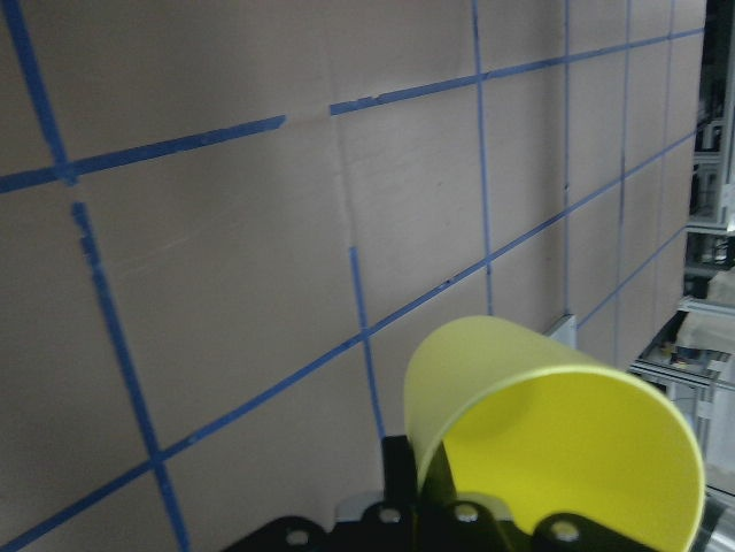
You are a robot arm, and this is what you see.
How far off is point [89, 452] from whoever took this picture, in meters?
Approx. 0.39 meters
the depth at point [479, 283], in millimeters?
Approx. 746 millimeters
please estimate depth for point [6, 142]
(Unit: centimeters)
Approx. 33 centimeters
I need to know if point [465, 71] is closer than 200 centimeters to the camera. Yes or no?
Yes
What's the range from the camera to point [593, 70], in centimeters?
Approx. 88 centimeters
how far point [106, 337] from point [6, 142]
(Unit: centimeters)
Approx. 15 centimeters
